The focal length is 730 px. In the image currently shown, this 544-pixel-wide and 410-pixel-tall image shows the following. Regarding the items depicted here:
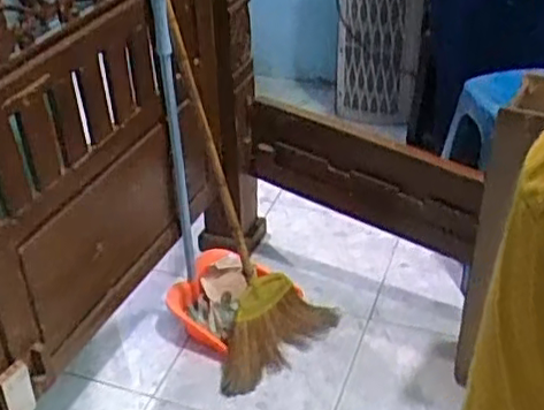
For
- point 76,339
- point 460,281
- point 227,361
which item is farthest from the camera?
point 460,281

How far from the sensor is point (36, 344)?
1.319m

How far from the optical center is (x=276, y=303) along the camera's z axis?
1789 mm

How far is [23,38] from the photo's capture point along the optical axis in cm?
117.3

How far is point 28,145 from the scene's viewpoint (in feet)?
4.029

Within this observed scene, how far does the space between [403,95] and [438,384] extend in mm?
1231

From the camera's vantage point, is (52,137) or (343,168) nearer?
(52,137)

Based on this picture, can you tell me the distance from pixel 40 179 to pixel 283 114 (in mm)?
820

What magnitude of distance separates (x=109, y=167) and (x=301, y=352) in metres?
0.642

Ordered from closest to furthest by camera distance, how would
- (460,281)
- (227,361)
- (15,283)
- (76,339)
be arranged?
(15,283)
(76,339)
(227,361)
(460,281)

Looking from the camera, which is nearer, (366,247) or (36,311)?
(36,311)

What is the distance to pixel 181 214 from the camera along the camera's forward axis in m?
1.717

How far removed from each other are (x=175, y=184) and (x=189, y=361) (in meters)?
0.424

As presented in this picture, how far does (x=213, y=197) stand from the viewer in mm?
1724

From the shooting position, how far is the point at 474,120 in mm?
1782

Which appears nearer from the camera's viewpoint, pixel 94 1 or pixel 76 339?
pixel 94 1

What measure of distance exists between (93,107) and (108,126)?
0.059 m

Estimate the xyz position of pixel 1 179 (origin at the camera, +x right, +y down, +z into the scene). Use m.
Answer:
(-0.437, -0.042, 1.164)

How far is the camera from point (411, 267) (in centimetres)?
195.3

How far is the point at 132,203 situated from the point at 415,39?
1.278 meters

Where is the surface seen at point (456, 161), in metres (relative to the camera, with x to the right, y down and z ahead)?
(0.442, -0.104, 1.780)

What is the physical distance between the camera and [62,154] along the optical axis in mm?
1326

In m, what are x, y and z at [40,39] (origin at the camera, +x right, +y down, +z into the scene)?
(-0.380, -0.272, 1.187)
